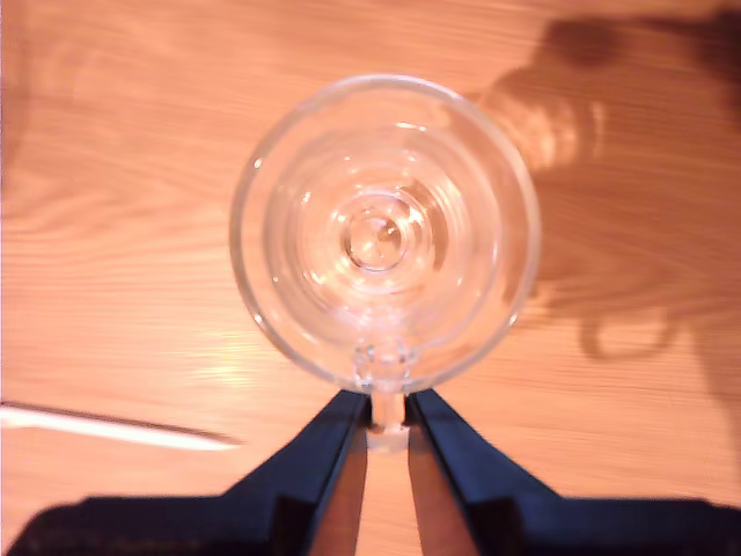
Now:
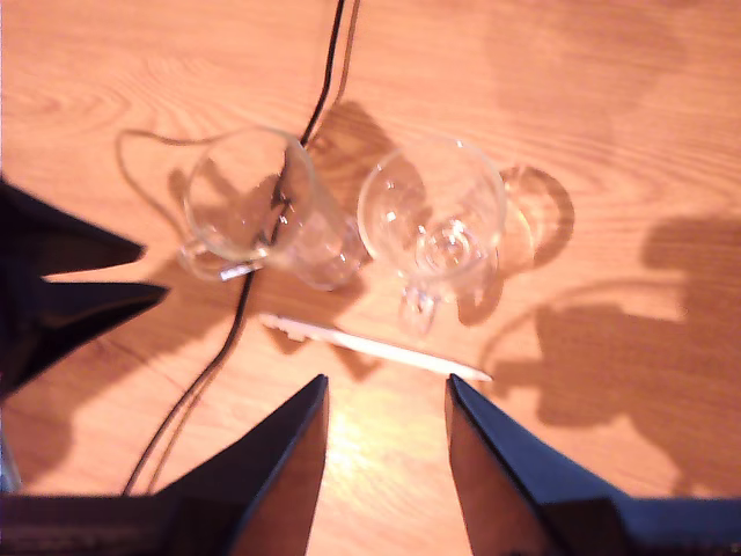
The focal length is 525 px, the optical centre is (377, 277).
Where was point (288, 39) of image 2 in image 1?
out of view
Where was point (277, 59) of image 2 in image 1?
out of view
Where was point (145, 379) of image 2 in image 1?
out of view
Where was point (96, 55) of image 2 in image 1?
out of view
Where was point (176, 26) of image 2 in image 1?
out of view
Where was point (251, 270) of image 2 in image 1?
out of view
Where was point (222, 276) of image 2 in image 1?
out of view
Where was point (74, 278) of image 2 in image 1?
out of view
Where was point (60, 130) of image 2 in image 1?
out of view
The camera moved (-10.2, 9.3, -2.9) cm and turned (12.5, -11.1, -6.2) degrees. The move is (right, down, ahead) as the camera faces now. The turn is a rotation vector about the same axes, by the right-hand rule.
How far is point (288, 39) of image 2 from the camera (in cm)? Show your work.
Match in image 1: out of view, so can't triangulate
Depth ≈ 38.4 cm
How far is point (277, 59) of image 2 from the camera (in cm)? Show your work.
Match in image 1: out of view, so can't triangulate
Depth ≈ 38.2 cm
